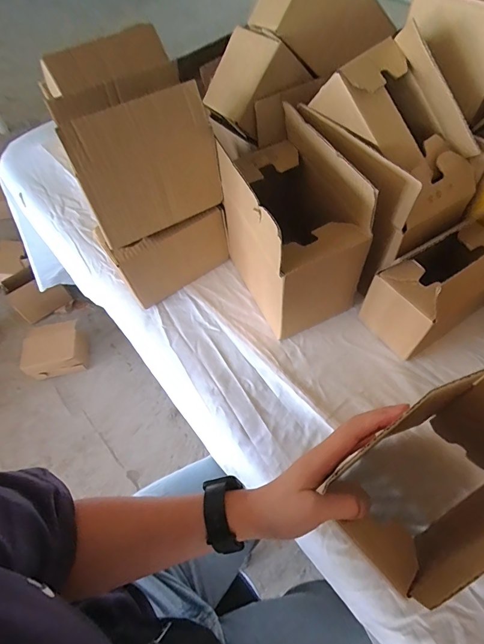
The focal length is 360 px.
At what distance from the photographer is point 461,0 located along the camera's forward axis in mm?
413

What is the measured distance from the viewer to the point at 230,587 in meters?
0.533

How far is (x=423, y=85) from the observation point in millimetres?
434

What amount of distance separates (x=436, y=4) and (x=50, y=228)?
981 mm

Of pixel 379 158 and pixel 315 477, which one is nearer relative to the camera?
pixel 315 477

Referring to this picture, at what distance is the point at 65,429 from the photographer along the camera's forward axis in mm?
1128

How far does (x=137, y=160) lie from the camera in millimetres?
455

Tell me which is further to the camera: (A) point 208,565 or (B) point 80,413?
(B) point 80,413

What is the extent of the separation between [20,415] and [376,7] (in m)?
1.342

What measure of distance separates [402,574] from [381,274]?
0.325 metres

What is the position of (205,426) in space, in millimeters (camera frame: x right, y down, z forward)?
(-51, 146, 508)

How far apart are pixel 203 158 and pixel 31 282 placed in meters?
0.987

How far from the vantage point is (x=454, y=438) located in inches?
17.13

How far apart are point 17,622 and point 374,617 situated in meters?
0.365

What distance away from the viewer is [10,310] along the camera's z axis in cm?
129.7

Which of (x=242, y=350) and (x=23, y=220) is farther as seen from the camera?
(x=23, y=220)

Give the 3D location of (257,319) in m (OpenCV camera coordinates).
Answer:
(0.024, -0.003, 0.573)

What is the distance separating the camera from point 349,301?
1.816 ft

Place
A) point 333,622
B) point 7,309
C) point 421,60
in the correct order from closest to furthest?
point 421,60 → point 333,622 → point 7,309

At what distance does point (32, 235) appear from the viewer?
3.430 feet

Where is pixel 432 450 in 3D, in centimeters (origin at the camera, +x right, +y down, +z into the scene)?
(23.2, 15.6, 44.0)

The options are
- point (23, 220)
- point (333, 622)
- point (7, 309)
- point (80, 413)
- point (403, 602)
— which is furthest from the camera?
point (7, 309)

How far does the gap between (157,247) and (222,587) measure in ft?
1.629
